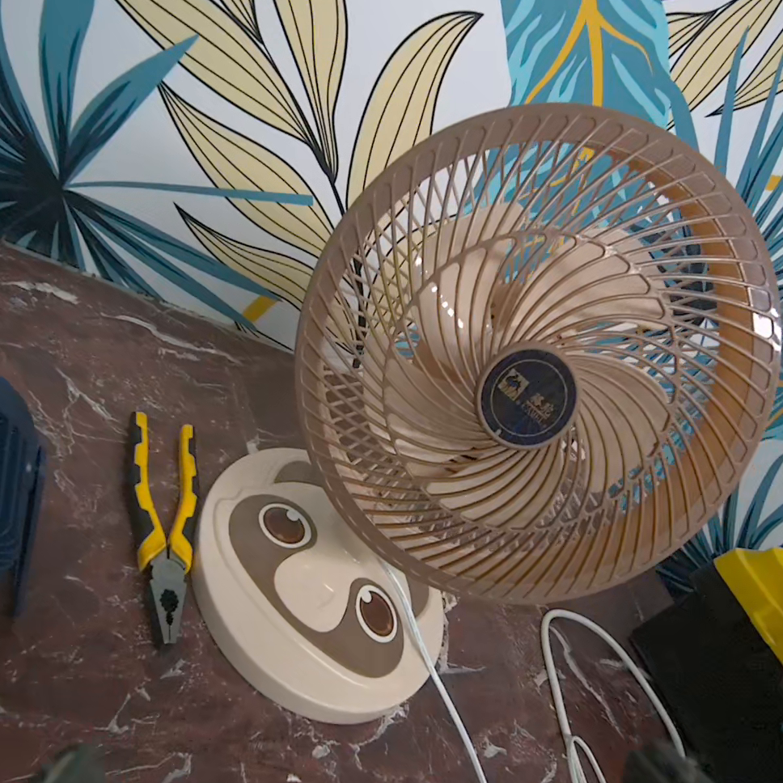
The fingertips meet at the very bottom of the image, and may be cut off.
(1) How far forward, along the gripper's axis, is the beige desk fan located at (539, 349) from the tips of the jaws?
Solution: 22.2 centimetres
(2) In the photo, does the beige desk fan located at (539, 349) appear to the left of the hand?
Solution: No
